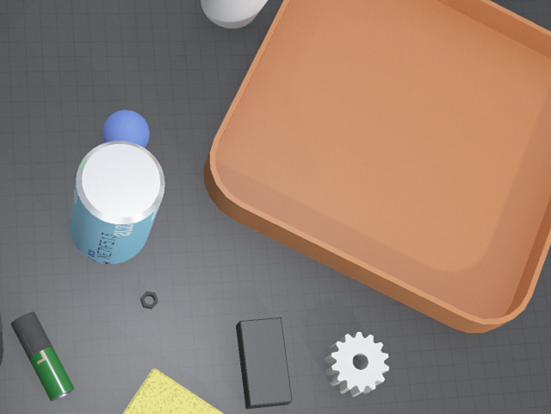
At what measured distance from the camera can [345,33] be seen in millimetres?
1078

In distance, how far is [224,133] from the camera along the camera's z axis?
1.022 metres

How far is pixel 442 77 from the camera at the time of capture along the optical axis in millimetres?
1085

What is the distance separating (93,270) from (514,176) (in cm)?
39.4

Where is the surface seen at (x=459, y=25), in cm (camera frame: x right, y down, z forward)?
(17.5, -17.3, 110.6)

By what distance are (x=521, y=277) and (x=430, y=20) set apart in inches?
10.17

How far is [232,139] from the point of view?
1.022 meters

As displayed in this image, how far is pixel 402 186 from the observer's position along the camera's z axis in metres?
1.042

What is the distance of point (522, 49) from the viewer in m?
1.113

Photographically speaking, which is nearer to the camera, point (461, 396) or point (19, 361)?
point (19, 361)

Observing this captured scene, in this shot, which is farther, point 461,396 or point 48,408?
point 461,396

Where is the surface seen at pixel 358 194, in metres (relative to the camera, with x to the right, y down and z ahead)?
(0.074, -0.011, 1.031)

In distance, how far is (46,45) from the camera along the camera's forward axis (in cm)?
101.5

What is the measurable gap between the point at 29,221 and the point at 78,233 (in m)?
0.063

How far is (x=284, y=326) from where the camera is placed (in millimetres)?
983

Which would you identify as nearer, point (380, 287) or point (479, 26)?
point (380, 287)
